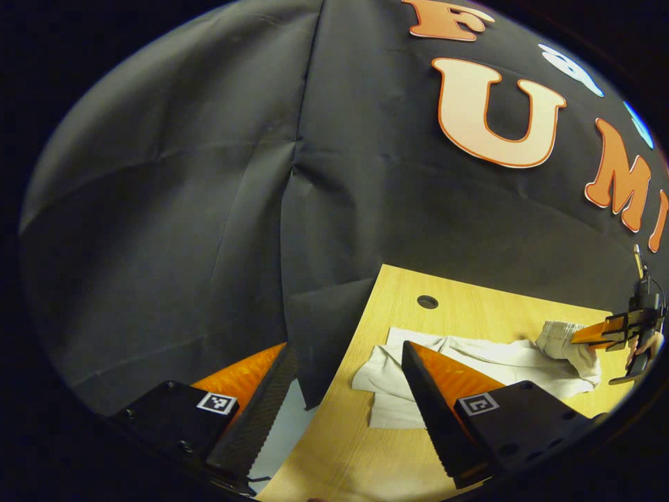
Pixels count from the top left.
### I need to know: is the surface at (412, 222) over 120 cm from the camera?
no

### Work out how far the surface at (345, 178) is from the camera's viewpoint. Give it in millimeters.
approximately 485 mm

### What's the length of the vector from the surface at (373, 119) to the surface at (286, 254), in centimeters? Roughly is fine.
approximately 42 cm

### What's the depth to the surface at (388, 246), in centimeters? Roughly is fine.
approximately 59 cm

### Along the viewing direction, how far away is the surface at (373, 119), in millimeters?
approximately 411 mm

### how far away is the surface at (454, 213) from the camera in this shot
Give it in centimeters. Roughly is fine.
approximately 48 cm

